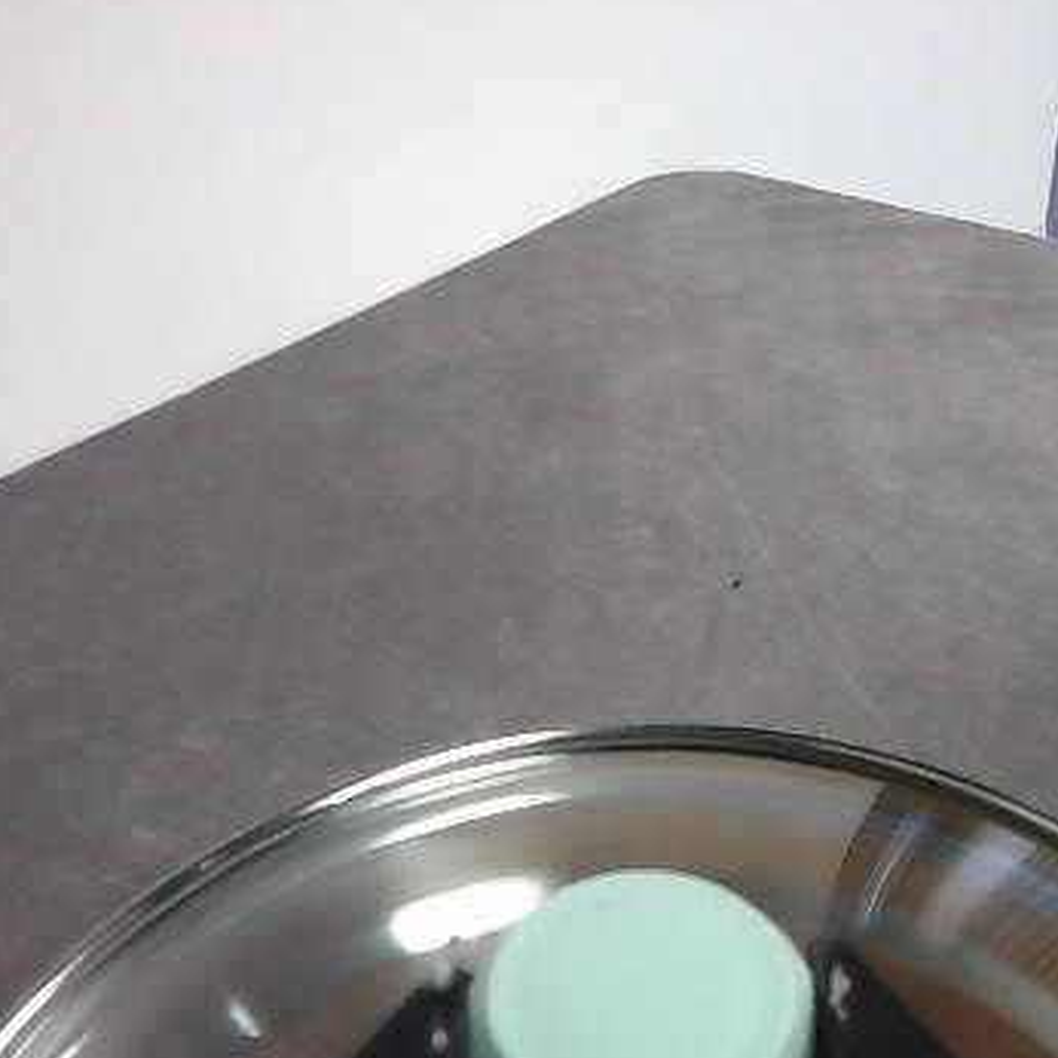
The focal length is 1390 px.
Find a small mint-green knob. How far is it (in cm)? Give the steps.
Pixel: (643, 1004)
Endpoints: (472, 1051), (808, 1051)
Apparent size = 808 - 472 = 336 px
Physical size ≈ 2.5 cm
Distance = focal length · physical size / apparent size = 1390 · 2.5 / 336 = 10.3 cm
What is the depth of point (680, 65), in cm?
84.0
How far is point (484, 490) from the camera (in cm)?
55.8
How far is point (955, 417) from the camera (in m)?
0.599
